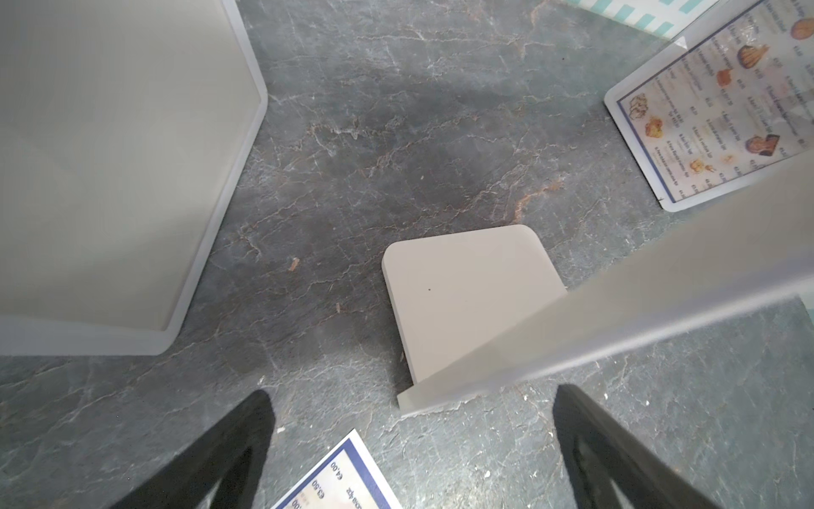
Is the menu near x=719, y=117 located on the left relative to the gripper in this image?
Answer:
no
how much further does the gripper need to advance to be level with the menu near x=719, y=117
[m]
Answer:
~0.272 m
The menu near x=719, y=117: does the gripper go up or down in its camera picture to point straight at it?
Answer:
up
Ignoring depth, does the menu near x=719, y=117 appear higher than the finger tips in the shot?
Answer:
yes
